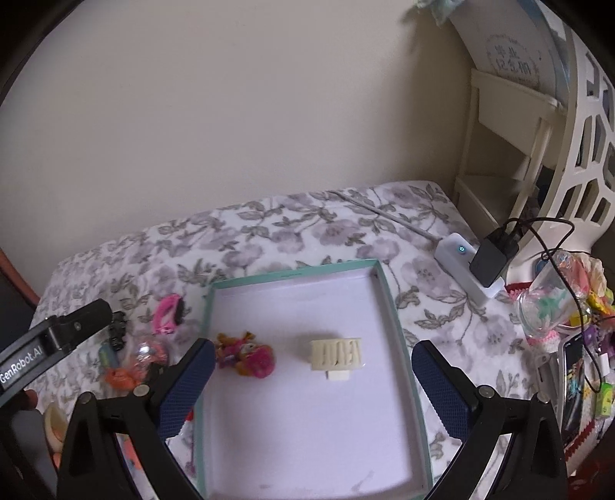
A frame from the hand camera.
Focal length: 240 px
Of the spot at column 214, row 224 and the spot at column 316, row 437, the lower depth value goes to the spot at column 316, row 437.
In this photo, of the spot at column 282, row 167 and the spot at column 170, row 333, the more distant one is the spot at column 282, row 167.
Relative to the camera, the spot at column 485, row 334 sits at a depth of 0.243 meters.
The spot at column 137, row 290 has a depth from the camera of 0.363 meters.
